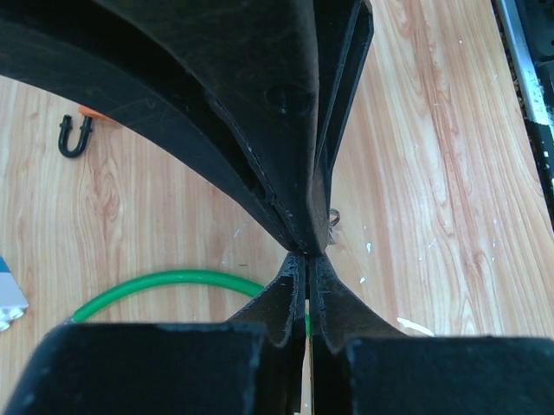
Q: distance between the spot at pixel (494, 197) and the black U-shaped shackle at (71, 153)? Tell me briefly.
Looks like 37.4 centimetres.
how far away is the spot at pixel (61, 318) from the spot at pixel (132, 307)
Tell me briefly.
I'd say 6.7 centimetres.
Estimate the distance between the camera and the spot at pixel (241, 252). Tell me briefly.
Its depth is about 31.4 centimetres.
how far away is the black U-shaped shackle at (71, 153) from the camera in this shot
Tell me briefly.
36.8 centimetres from the camera.
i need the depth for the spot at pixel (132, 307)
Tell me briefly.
32.8 centimetres, roughly.
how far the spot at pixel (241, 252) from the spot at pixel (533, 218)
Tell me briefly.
Straight line: 22.9 centimetres.
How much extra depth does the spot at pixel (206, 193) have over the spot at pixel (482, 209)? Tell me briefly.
The spot at pixel (206, 193) is 5.9 centimetres farther back.
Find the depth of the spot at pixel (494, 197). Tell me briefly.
Around 27.4 centimetres.
